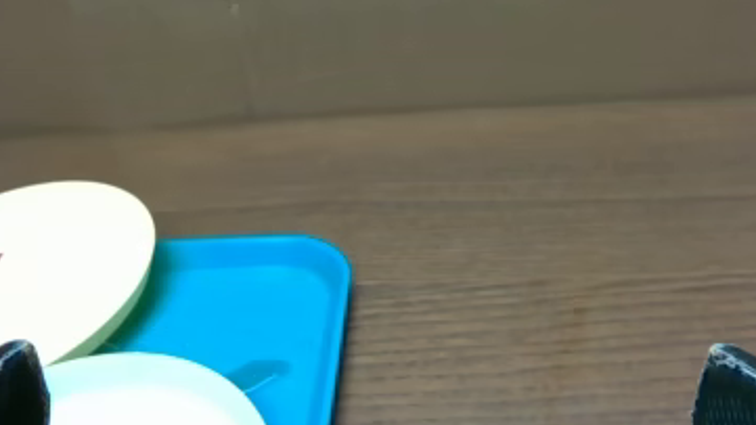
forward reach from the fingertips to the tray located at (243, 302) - 24.6 cm
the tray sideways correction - 7.3 cm left
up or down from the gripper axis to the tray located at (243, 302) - down
